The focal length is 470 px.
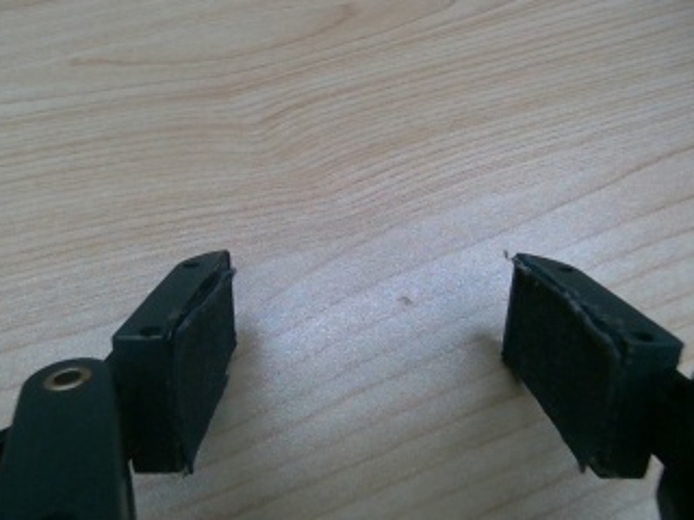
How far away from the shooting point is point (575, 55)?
16.2cm

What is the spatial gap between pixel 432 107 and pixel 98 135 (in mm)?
101

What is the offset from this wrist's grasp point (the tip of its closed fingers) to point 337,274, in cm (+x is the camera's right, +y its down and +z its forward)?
(-0.7, -0.4, 0.2)

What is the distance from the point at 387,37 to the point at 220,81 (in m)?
0.06

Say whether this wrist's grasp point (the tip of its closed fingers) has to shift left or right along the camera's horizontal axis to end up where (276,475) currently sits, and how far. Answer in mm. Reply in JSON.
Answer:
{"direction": "left", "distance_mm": 18}

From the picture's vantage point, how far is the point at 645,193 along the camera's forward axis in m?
0.13

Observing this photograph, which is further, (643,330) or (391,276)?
(391,276)

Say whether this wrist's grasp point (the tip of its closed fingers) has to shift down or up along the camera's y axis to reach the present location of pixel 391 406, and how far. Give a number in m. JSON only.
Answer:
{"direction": "down", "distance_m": 0.024}

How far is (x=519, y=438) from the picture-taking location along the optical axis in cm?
9.8

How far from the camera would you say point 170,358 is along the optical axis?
2.47 inches

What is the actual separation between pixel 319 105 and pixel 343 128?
0.01 metres

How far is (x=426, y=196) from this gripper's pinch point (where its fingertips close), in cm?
3.4

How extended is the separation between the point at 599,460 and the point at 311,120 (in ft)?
0.37

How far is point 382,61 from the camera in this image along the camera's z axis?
15.7 centimetres

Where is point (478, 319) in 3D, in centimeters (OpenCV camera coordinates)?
(3.1, 1.4, 11.2)

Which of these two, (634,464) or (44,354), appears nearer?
(634,464)

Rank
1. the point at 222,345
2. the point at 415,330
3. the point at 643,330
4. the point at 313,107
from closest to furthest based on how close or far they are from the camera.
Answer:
1. the point at 643,330
2. the point at 222,345
3. the point at 415,330
4. the point at 313,107

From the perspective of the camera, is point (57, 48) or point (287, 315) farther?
point (57, 48)

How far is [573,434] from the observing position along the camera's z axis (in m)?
0.07

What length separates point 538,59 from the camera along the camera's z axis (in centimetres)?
16.0

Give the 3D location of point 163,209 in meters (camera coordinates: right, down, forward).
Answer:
(-0.049, -0.014, 0.124)

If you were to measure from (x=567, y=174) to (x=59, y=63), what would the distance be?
16.4 centimetres

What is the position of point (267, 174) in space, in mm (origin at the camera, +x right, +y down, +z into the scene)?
(-22, -24, 131)

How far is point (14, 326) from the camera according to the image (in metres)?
0.11

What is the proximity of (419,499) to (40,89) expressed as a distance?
160mm

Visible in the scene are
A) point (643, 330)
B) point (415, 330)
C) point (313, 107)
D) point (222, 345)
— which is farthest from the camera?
point (313, 107)

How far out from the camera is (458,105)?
0.485 feet
